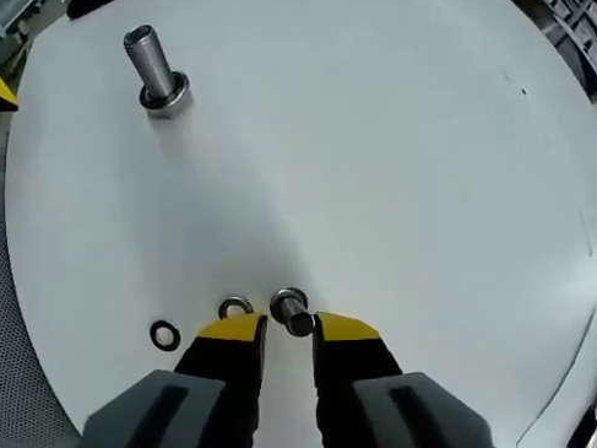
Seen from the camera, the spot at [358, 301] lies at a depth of 14.3 cm.
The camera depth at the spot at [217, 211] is 14.5 cm.
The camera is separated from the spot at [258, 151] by 15.5 cm.
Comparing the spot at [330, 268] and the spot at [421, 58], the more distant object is the spot at [421, 58].
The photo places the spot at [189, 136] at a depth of 15.2 cm.
